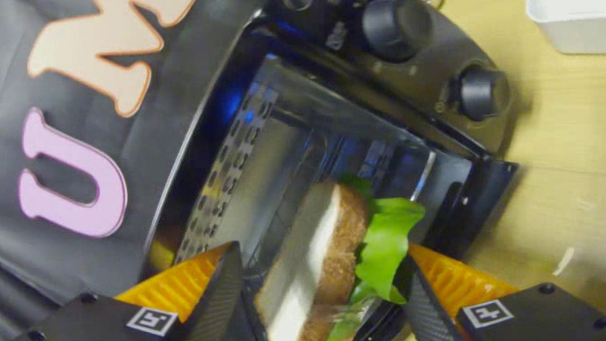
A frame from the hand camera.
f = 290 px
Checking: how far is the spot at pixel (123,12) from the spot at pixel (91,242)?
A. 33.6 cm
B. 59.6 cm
B
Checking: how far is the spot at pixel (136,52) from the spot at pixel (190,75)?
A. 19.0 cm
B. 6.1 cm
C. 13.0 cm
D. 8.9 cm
C
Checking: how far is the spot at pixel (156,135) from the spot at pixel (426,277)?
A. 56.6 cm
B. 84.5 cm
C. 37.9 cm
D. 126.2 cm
A
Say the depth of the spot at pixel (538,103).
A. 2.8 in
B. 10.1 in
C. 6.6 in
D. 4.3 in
C
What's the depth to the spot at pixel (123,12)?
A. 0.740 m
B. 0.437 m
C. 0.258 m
B
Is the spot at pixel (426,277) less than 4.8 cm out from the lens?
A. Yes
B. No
B
